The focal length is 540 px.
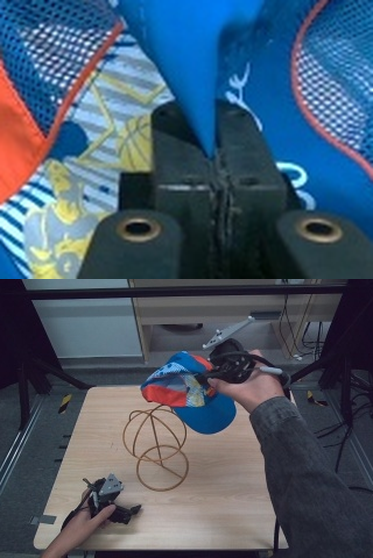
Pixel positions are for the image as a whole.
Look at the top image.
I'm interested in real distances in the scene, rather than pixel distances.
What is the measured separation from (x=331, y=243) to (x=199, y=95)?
1.66 inches

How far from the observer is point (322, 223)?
0.075 m

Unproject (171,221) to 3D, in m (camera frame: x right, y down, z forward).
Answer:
(-0.002, 0.011, 0.074)

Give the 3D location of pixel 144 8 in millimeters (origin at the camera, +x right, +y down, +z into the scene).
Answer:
(-8, -26, 106)

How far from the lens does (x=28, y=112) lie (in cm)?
14.5

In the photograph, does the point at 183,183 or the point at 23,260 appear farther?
the point at 23,260

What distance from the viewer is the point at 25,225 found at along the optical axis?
14.2 cm

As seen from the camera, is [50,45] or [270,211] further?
[50,45]

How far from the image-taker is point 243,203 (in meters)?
0.082

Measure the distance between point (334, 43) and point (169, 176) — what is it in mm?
83

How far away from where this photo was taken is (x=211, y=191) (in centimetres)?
8.3

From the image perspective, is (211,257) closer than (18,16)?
Yes

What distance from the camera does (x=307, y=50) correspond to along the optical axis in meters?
0.147

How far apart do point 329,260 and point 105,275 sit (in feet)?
0.089

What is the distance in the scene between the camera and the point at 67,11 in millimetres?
144

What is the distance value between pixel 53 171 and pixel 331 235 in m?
0.090

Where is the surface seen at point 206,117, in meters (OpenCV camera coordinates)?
(0.004, -0.004, 0.101)

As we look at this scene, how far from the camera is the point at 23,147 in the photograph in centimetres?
14.6

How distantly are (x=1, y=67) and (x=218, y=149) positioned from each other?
0.263ft

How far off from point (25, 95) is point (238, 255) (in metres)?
0.087

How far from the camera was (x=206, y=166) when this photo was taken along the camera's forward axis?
0.291 feet
